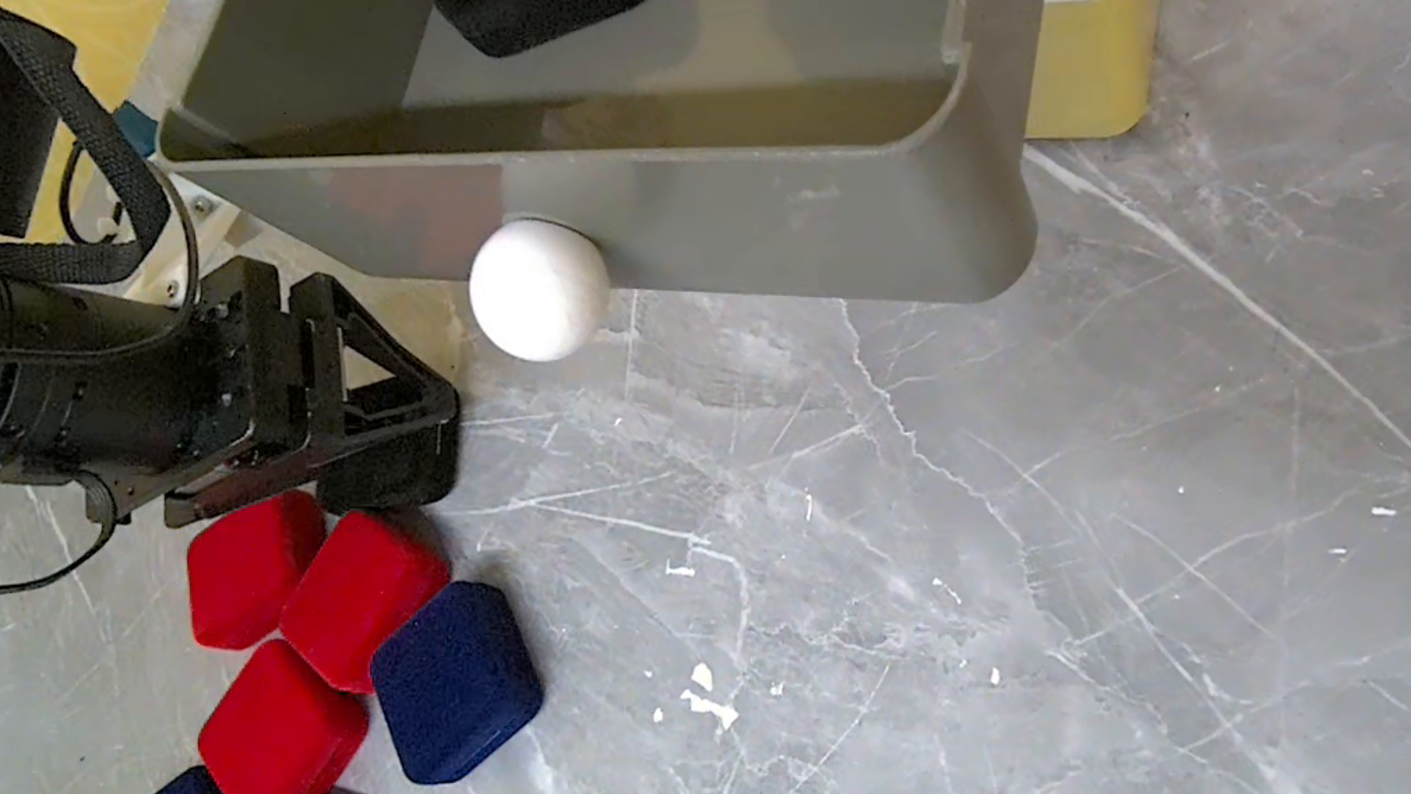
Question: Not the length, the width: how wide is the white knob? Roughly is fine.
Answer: 1 inch

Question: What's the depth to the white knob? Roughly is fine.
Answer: 8 inches

